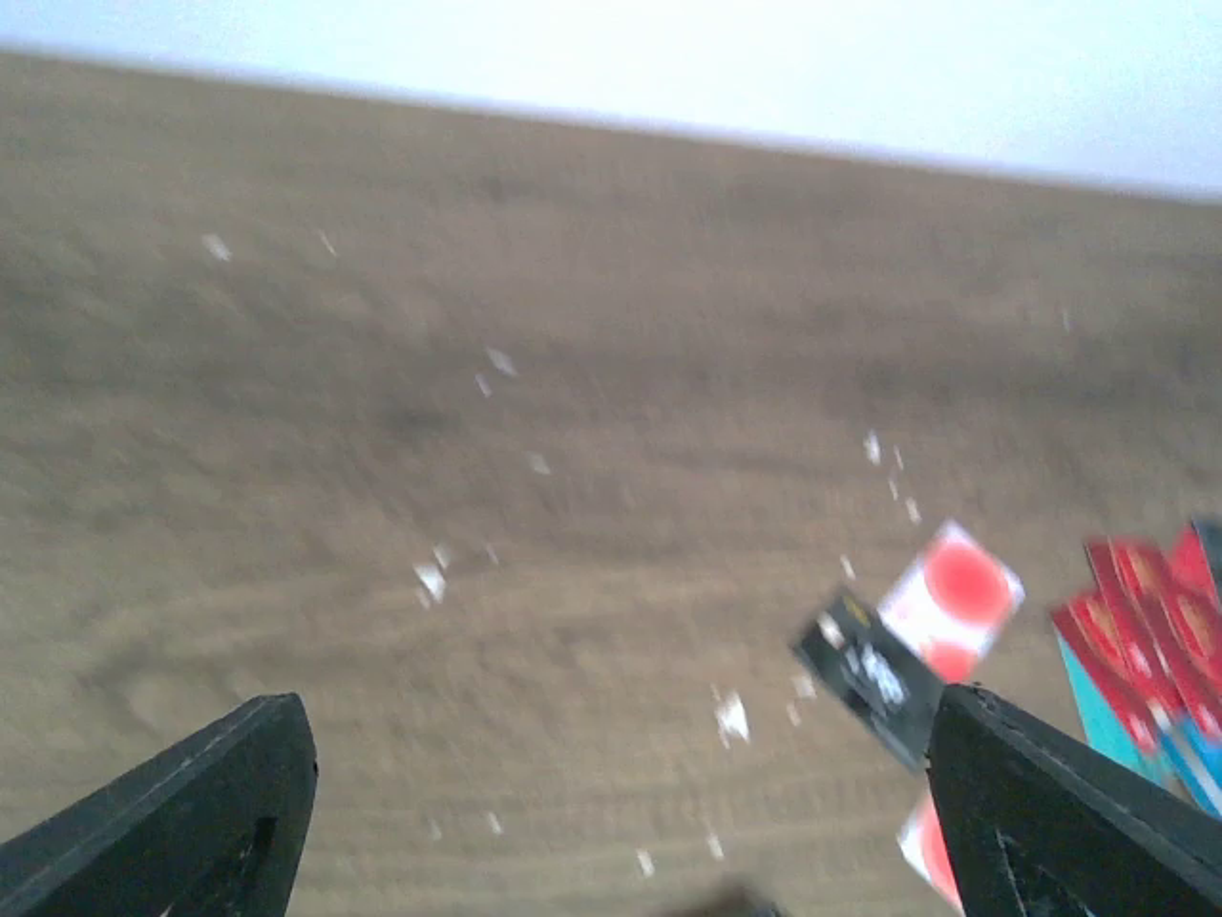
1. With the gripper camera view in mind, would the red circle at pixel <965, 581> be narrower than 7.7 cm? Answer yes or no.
Yes
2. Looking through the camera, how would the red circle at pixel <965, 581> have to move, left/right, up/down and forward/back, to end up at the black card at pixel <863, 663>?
Left: 7.1 cm; down: 3.7 cm; back: 3.7 cm
